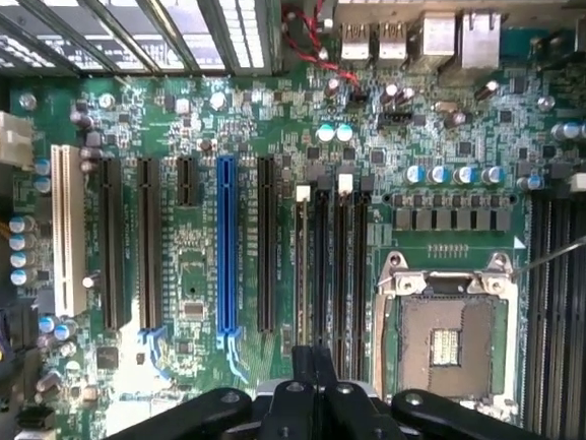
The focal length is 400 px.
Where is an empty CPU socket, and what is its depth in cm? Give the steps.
Location: (449, 337)
Endpoints: (402, 345), (492, 348)
Apparent size = √((492 - 402)² + (348 - 345)²) = 90 px
True size ≈ 4.8 cm
Depth = focal length × true size / apparent size = 400 × 4.8 / 90 = 21.3 cm
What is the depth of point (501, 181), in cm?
20.8
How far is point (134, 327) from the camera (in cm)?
21.5
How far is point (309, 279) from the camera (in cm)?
21.1
